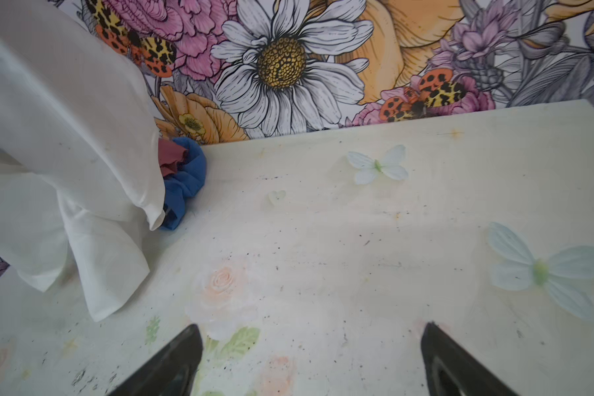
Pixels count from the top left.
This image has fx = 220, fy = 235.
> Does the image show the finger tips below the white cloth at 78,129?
Yes.
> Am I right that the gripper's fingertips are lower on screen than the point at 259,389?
No.
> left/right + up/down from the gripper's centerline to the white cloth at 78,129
Just 25.0 centimetres left and 5.1 centimetres up.
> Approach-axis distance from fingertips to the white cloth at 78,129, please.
I'd say 19.2 centimetres.
